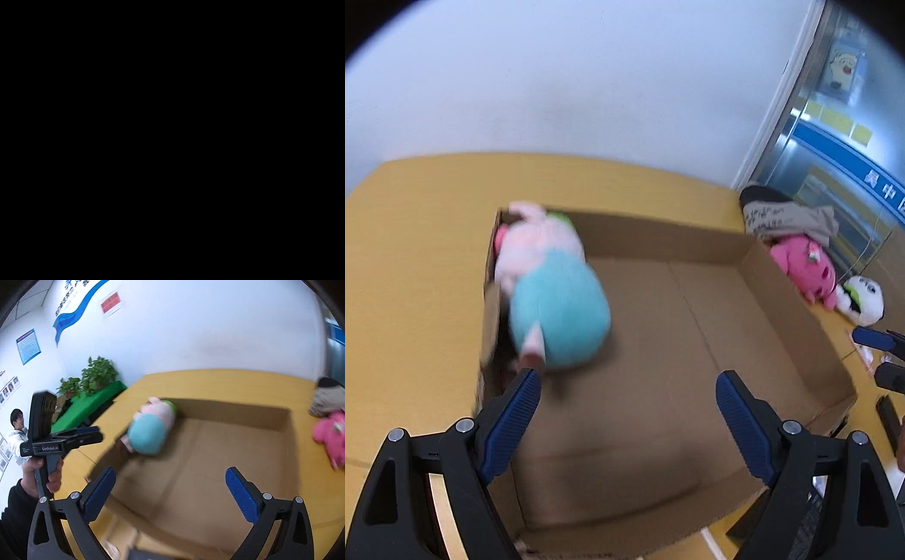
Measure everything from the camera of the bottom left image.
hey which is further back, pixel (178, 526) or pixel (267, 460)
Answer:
From the camera's viewpoint, the farther of pixel (178, 526) and pixel (267, 460) is pixel (267, 460).
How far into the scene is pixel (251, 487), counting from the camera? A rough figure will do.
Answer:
The scene depth at pixel (251, 487) is 7 centimetres.
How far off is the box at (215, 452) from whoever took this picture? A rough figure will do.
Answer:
From the viewpoint of this photo, the box at (215, 452) is 32 centimetres away.
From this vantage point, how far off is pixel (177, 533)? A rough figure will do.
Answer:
Pixel (177, 533) appears at a camera distance of 20 centimetres.
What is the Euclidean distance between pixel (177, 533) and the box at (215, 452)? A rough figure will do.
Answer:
The 3D distance between pixel (177, 533) and the box at (215, 452) comes to 21 centimetres.
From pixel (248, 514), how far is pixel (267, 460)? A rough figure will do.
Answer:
Pixel (248, 514) and pixel (267, 460) are 25 centimetres apart.
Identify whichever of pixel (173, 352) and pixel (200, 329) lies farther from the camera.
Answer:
Ranking pixel (173, 352) and pixel (200, 329) by depth, the farther comes out as pixel (173, 352).
